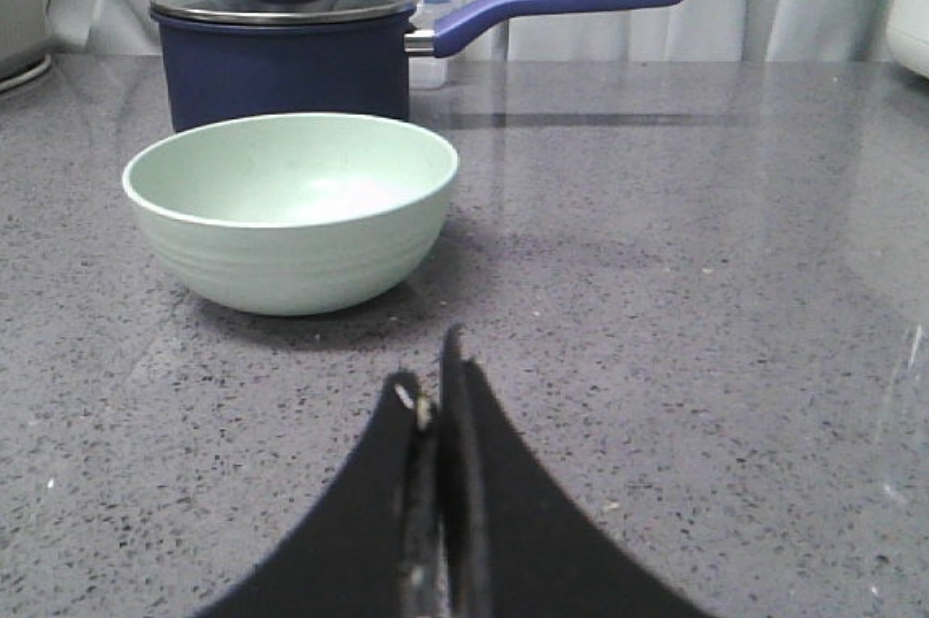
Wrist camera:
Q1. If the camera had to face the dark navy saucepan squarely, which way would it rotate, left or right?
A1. Left

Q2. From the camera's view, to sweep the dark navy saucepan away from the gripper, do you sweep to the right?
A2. No

